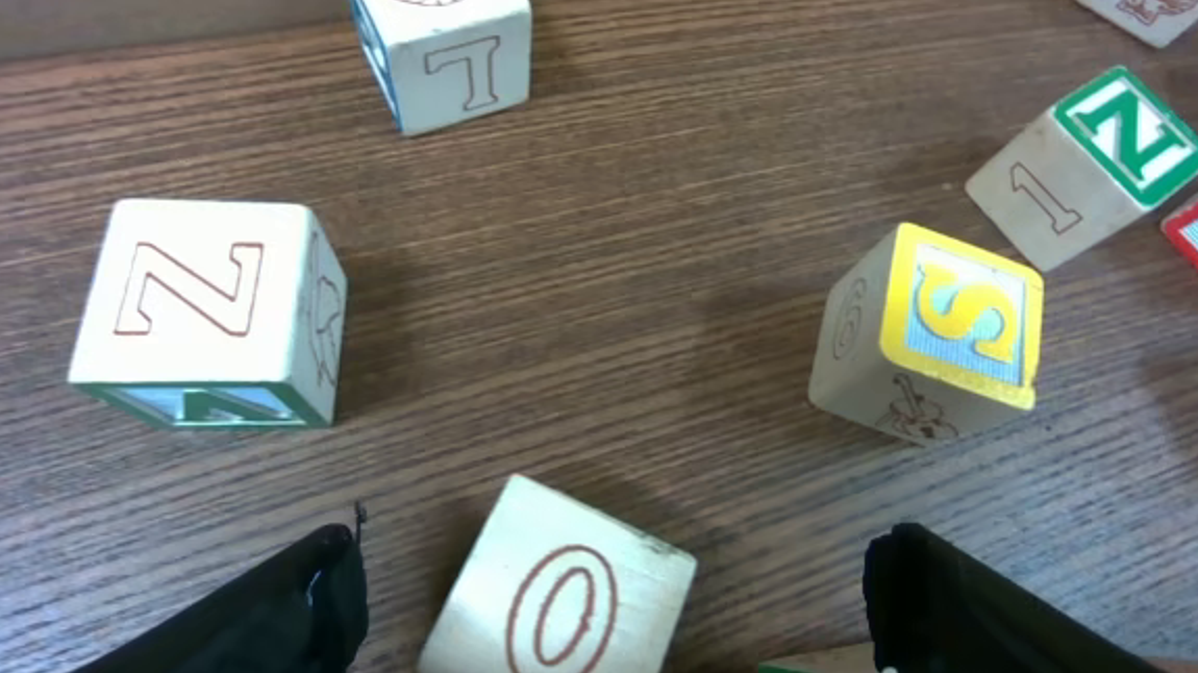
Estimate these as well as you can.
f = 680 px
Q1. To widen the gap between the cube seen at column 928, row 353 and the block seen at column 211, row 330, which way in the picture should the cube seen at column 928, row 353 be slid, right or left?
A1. right

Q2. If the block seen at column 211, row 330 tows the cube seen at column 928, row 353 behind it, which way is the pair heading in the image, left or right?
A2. left

